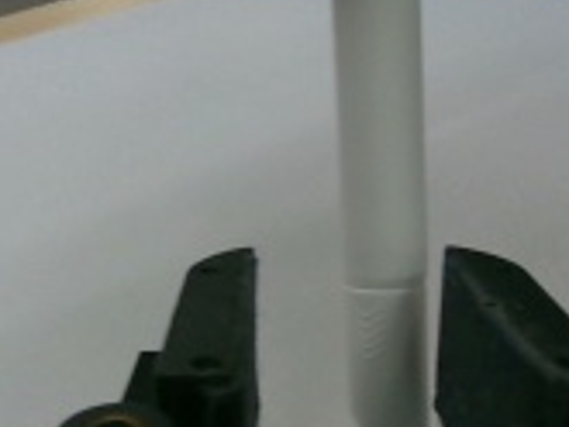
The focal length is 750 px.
> Which sits closer to the camera, the point at (243, 332) or the point at (429, 98), in this frame?
point at (243, 332)
> What's the depth to the point at (132, 29)? [centimetres]
44
> What's the camera's distance to the point at (505, 63)? [centimetres]
39
> So is the point at (460, 149) further from the camera than 13 cm, would you say?
Yes
